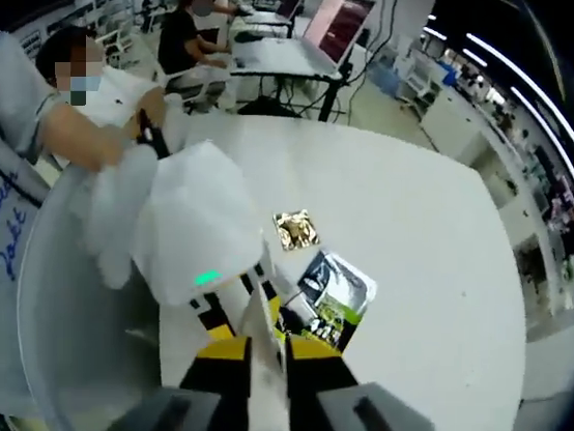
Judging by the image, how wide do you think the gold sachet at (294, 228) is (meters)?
0.061

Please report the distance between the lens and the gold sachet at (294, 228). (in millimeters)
350

